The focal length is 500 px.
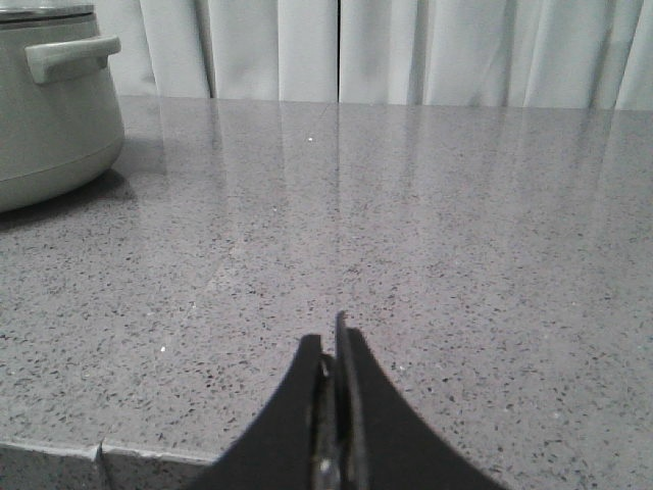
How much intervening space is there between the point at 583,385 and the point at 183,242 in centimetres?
25.4

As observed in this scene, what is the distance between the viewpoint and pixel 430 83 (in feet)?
2.378

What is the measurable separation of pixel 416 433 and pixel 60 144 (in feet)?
1.237

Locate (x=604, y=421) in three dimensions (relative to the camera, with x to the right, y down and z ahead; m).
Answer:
(0.115, 0.077, 0.207)

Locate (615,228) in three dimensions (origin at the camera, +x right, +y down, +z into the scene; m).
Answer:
(0.212, -0.004, 0.368)

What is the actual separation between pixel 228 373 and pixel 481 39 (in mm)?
618

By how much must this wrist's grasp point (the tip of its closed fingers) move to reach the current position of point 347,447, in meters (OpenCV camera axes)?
(0.001, 0.005, -0.029)

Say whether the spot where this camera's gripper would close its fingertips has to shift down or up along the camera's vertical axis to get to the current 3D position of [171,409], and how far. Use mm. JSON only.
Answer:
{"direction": "down", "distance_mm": 42}

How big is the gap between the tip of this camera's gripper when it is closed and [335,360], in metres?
0.018

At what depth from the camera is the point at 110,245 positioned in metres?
0.345

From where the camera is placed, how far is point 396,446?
70 millimetres

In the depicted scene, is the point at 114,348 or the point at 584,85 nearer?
the point at 114,348

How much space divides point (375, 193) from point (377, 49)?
36.5cm

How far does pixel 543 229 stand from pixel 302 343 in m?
0.308

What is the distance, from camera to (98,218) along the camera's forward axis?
15.11 inches

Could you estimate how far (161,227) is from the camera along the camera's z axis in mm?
371

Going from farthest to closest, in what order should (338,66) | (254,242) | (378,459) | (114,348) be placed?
(338,66)
(254,242)
(114,348)
(378,459)

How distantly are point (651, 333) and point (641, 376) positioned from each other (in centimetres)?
3.8

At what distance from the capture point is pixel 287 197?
0.422 metres

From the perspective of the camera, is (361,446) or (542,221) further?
(542,221)

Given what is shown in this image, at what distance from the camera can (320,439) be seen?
7.8cm

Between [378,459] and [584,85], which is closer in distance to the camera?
[378,459]

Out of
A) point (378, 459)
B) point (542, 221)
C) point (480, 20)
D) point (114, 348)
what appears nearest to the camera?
point (378, 459)

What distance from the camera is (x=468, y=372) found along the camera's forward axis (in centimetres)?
23.3

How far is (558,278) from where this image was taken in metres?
0.306

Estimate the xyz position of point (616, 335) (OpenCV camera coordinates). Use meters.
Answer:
(0.149, 0.052, 0.257)

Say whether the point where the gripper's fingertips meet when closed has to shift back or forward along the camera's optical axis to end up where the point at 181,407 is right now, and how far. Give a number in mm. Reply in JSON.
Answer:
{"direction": "forward", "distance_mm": 98}
